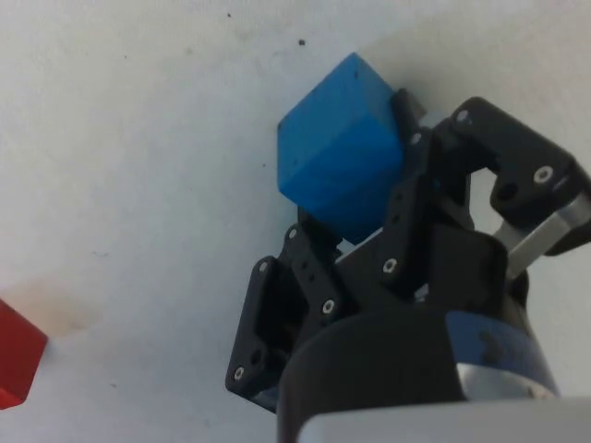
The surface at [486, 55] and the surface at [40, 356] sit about 12.4 in from each other.
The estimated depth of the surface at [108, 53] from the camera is 9.5 in.
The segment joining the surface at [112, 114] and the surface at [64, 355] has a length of 8.0 in.
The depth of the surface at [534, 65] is 9.7 in.
